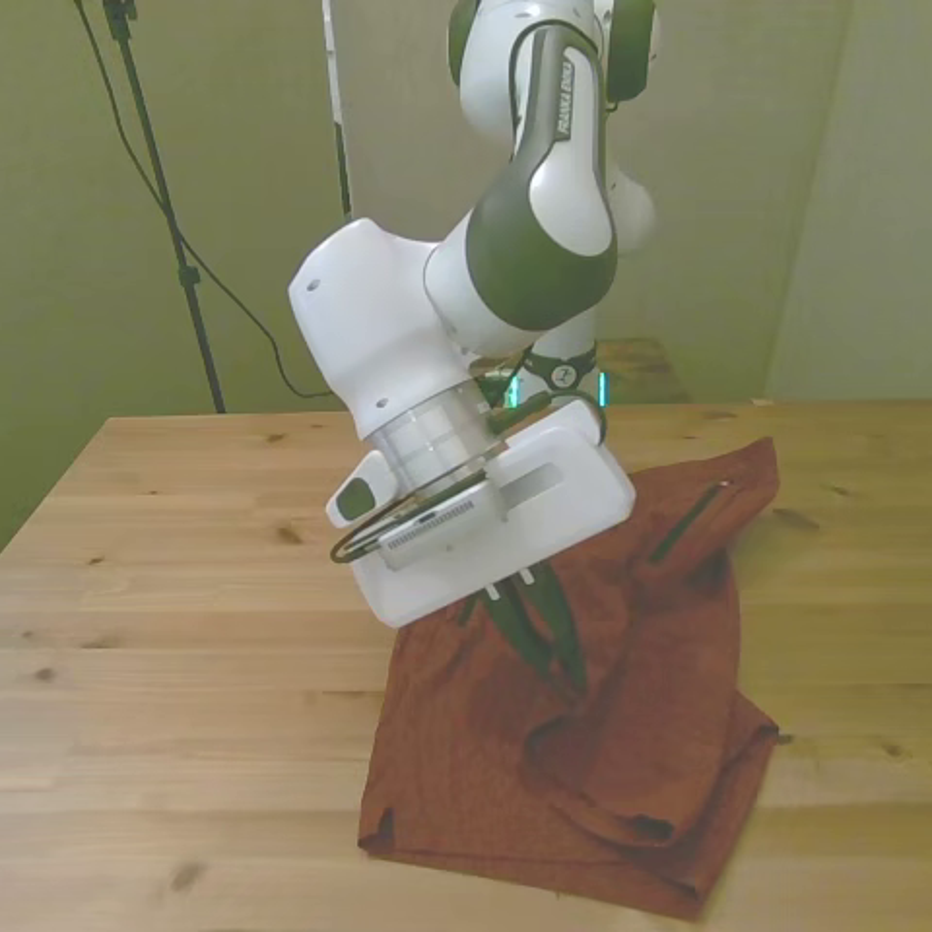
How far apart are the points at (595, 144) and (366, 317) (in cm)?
19.3
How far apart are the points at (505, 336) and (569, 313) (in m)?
0.052
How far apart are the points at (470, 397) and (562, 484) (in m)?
0.081
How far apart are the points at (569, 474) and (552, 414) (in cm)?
4.0
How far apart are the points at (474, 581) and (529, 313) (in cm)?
18.0
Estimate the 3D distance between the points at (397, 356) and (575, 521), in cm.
15.2
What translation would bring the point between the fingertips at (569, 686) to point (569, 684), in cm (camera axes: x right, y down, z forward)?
-0.2, -0.5, -1.2
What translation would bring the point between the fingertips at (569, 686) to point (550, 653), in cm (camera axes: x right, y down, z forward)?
-1.5, -2.6, -1.2
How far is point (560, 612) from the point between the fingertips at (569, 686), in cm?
5.3
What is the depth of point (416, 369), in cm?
48.2
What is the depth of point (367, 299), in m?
0.477
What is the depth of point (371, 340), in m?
0.476
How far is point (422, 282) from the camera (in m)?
0.528
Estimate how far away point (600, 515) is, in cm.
47.3
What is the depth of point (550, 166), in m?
0.468
